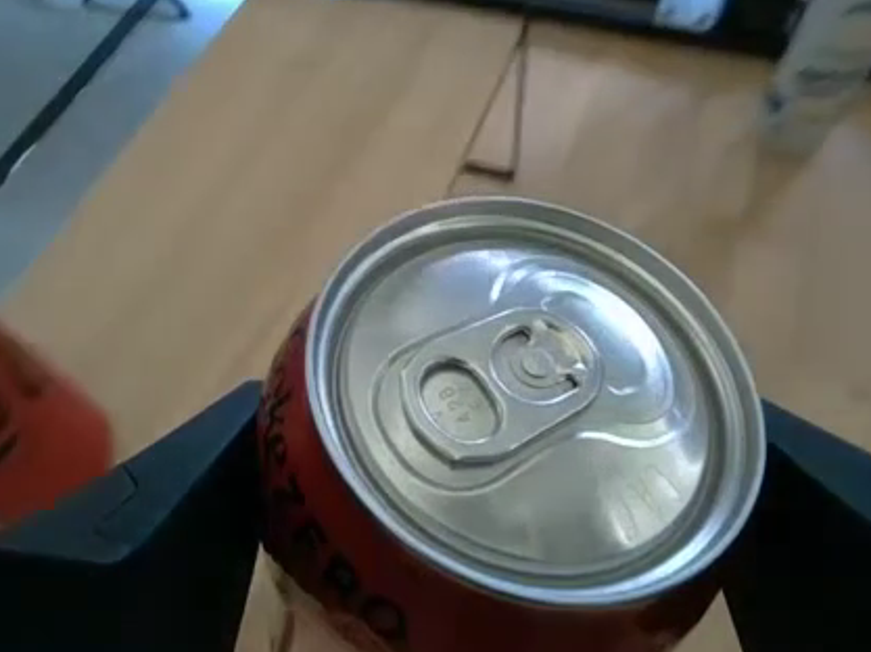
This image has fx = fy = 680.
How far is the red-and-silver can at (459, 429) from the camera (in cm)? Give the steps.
Real span: about 6.0 cm
Endpoints: (260, 429), (761, 429)
Apparent span = 761 - 260 = 501 px
Depth = focal length * real span / apparent span = 680 * 6.0 / 501 = 8.1 cm
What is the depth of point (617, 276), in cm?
9.3
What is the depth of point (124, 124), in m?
1.844
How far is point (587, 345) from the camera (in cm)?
8.4
